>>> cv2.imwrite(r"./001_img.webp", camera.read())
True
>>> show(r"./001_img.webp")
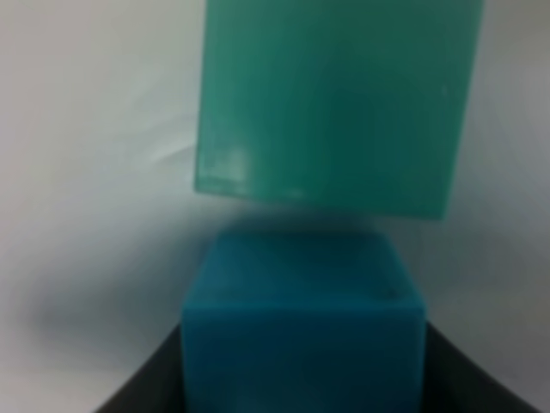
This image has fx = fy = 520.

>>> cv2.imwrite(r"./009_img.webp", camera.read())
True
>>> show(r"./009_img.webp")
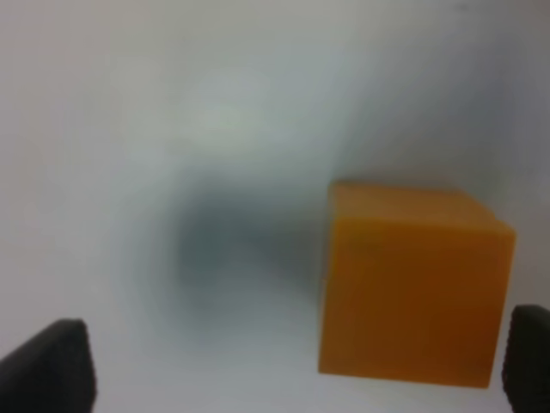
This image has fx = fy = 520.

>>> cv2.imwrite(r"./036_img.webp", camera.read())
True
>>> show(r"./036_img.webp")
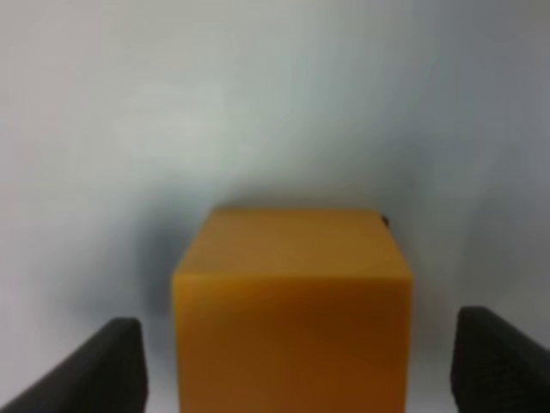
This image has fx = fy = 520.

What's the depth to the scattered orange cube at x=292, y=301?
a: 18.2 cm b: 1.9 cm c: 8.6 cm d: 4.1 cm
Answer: c
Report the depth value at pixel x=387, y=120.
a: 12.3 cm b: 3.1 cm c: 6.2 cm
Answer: a
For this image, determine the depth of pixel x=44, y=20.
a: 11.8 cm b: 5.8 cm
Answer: a
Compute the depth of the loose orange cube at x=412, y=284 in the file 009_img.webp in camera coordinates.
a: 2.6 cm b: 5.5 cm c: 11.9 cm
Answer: c
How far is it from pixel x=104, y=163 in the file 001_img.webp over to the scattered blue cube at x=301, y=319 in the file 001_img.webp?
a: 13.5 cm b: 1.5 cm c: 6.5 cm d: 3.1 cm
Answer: c
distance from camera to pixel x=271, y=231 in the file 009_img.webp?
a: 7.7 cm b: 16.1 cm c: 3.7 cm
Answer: b
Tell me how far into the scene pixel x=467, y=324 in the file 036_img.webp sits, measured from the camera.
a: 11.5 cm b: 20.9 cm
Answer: a
